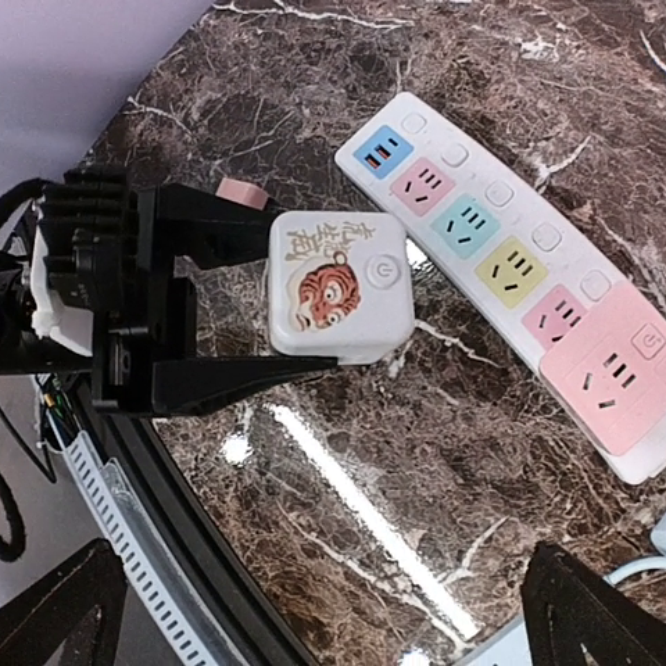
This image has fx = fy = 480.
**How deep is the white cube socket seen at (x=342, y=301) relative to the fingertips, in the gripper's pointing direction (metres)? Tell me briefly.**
0.108 metres in the pointing direction.

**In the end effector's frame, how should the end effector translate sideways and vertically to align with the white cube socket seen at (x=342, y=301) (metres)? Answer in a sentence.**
Move 0.006 metres right and 0.020 metres up.

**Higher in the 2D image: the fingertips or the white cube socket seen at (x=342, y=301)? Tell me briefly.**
In the 2D image, the white cube socket seen at (x=342, y=301) appears higher than the fingertips.

